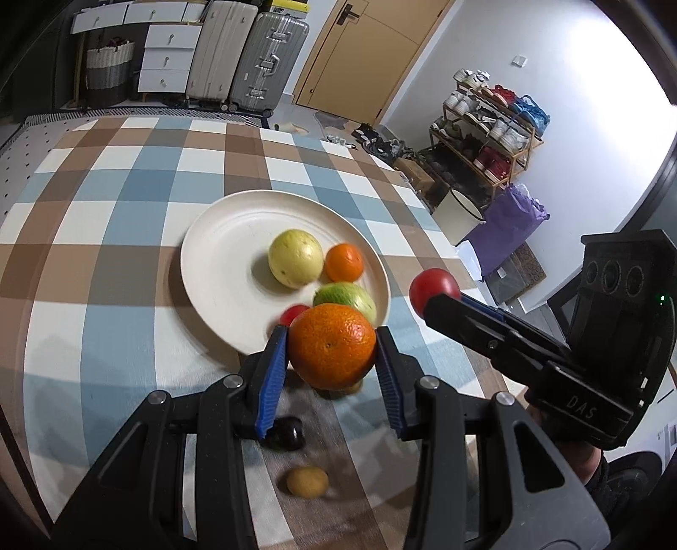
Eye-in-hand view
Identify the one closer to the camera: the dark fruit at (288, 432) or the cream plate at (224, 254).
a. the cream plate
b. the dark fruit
b. the dark fruit
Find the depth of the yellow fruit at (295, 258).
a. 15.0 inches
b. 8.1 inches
b. 8.1 inches
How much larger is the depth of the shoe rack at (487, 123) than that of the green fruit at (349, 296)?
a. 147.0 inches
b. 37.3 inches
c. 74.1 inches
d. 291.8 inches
b. 37.3 inches
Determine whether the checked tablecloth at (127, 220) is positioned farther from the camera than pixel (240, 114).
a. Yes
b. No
b. No
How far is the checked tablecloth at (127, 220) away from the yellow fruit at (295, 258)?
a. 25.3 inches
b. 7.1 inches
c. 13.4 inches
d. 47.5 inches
b. 7.1 inches
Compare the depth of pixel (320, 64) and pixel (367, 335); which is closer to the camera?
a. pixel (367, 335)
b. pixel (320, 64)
a. pixel (367, 335)
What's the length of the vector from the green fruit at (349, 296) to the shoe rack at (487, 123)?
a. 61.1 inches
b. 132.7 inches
a. 61.1 inches
